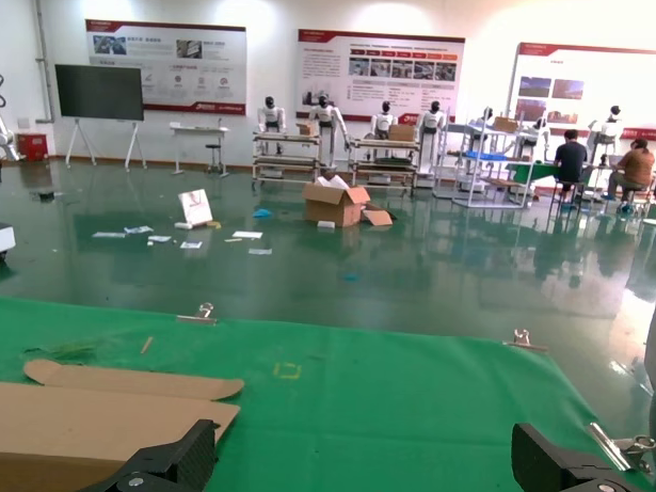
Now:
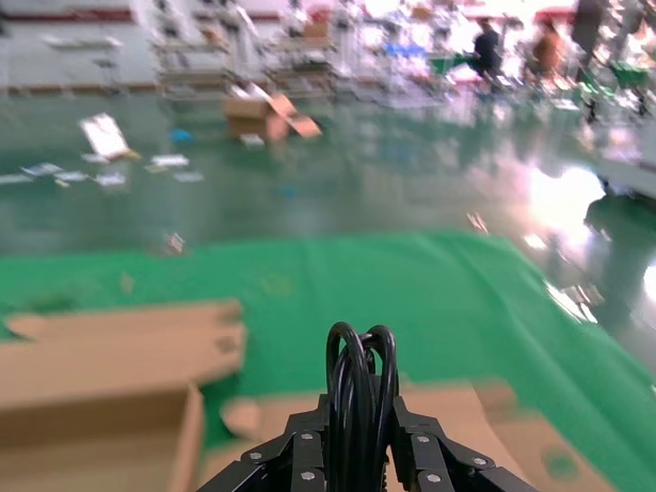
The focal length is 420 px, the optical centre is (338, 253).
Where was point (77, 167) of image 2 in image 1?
[169, 232]
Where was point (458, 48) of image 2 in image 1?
[540, 156]
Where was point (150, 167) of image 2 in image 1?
[231, 240]
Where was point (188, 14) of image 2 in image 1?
[291, 113]
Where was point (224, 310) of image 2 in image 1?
[225, 387]
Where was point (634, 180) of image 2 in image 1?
out of view
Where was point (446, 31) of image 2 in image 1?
[530, 141]
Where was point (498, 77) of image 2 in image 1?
[581, 186]
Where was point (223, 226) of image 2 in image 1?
[282, 303]
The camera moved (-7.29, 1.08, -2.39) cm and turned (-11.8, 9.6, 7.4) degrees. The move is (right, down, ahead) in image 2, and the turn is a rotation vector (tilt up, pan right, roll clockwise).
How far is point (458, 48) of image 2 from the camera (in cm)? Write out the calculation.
In image 1: (540, 156)
Lens distortion: small
Without the rotation = (540, 156) rotated by (11.8, -9.6, -7.4) degrees = (451, 47)
Shift in x = 451 - 458 = -7 px, too small to triangulate
Estimated depth ≈ 584.6 cm
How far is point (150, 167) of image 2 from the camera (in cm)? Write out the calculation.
In image 1: (231, 240)
Lens distortion: small
Without the rotation = (231, 240) rotated by (11.8, -9.6, -7.4) degrees = (141, 168)
Shift in x = 141 - 150 = -9 px, too small to triangulate
Estimated depth ≈ 359.1 cm
